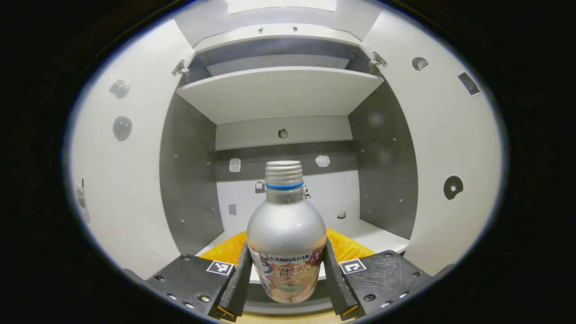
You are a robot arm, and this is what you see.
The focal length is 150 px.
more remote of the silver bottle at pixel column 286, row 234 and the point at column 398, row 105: The point at column 398, row 105
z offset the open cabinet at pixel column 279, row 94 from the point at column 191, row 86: 4.2in
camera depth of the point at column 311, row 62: 13.9in
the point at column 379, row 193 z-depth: 13.0in
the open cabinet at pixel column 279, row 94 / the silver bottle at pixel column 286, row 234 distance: 13.6in
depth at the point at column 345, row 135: 18.1in
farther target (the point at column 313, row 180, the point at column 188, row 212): The point at column 313, row 180
